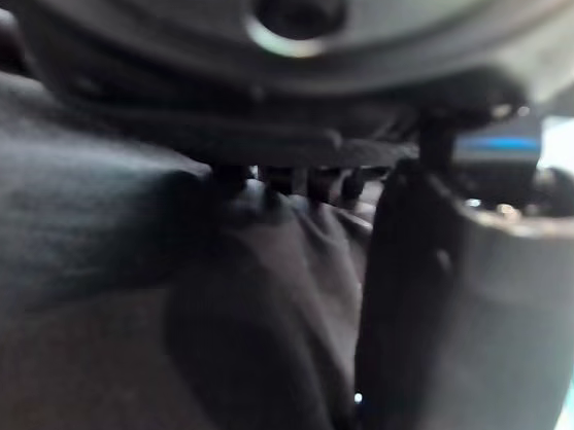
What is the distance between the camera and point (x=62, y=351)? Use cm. Approximately 6.8cm.
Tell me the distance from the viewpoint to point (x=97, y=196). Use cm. Roughly 9.7cm from the viewpoint.
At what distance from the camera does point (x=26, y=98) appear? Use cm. Close to 11.0cm.
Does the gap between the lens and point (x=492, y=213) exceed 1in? yes
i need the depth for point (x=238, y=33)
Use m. Around 0.046m.
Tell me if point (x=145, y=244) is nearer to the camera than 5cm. no
